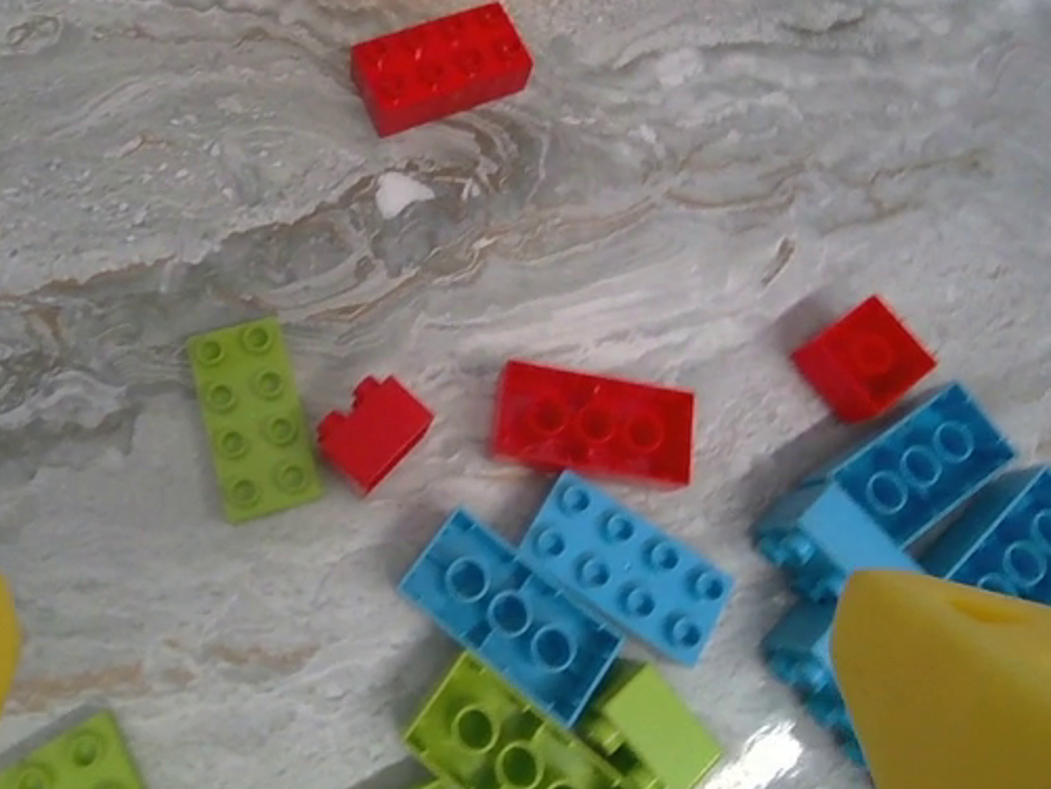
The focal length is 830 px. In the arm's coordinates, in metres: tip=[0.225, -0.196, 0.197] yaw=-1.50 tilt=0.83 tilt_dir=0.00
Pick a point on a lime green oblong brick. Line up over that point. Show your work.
Lime green oblong brick: pixel (254, 416)
Where the gripper would land: (379, 630)
Offset right in the image ≈ -0.042 m
Offset up in the image ≈ 0.065 m
Image right, in the arm's axes = (cos(yaw), sin(yaw)) = (cos(-1.50), sin(-1.50)) = (0.071, -0.997)
Image up, in the arm's axes = (-sin(yaw), cos(yaw)) = (0.997, 0.071)
Move = offset right × image right + offset up × image up = -0.042 × (0.071, -0.997) + 0.065 × (0.997, 0.071) = (0.062, 0.046) m
New position = tip + move = (0.225, -0.196) + (0.062, 0.046) = (0.287, -0.150) m
Distance to move = √(0.062² + 0.046²) = 0.077 m
Already lined up (within 0.02 m)? 0.077 ≥ 0.02, so no
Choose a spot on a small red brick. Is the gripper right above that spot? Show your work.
Small red brick: pixel (374, 433)
Where the gripper would land: (379, 630)
Offset right in the image ≈ -0.003 m
Offset up in the image ≈ 0.056 m
Image right, in the arm's axes = (cos(yaw), sin(yaw)) = (cos(-1.50), sin(-1.50)) = (0.071, -0.997)
Image up, in the arm's axes = (-sin(yaw), cos(yaw)) = (0.997, 0.071)
Move = offset right × image right + offset up × image up = -0.003 × (0.071, -0.997) + 0.056 × (0.997, 0.071) = (0.056, 0.007) m
New position = tip + move = (0.225, -0.196) + (0.056, 0.007) = (0.281, -0.189) m
Distance to move = √(0.056² + 0.007²) = 0.056 m
Lined up (within 0.02 m)? 0.056 ≥ 0.02, so no
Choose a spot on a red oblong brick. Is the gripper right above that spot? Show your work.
Red oblong brick: pixel (594, 422)
Where the gripper would land: (379, 630)
Offset right in the image ≈ 0.070 m
Offset up in the image ≈ 0.064 m
Image right, in the arm's axes = (cos(yaw), sin(yaw)) = (cos(-1.50), sin(-1.50)) = (0.071, -0.997)
Image up, in the arm's axes = (-sin(yaw), cos(yaw)) = (0.997, 0.071)
Move = offset right × image right + offset up × image up = 0.070 × (0.071, -0.997) + 0.064 × (0.997, 0.071) = (0.069, -0.065) m
New position = tip + move = (0.225, -0.196) + (0.069, -0.065) = (0.294, -0.261) m
Distance to move = √(0.069² + (-0.065)²) = 0.095 m
Lined up (within 0.02 m)? 0.095 ≥ 0.02, so no
